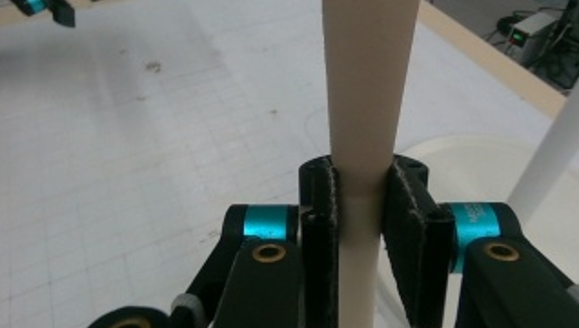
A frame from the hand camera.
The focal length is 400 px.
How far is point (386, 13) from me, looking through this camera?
about 0.070 m
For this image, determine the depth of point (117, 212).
about 0.315 m
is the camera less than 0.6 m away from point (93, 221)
yep
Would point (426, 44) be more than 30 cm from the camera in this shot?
yep
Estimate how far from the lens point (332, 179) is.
about 0.091 m
